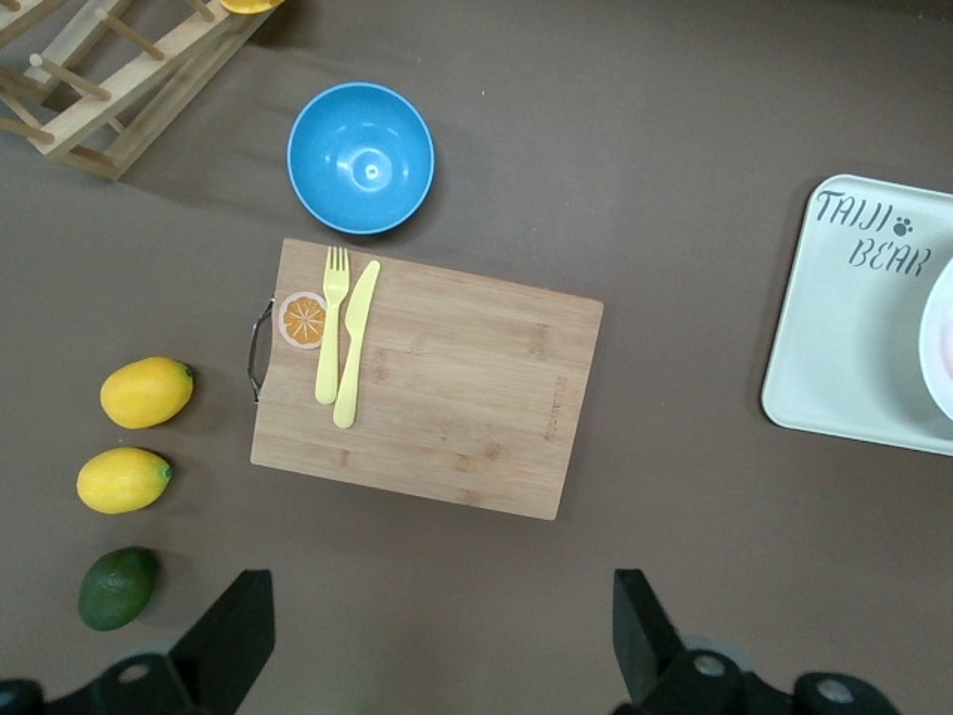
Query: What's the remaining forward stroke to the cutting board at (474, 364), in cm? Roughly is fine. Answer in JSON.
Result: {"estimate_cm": 43}
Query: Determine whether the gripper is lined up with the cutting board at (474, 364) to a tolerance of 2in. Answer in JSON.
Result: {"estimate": true}
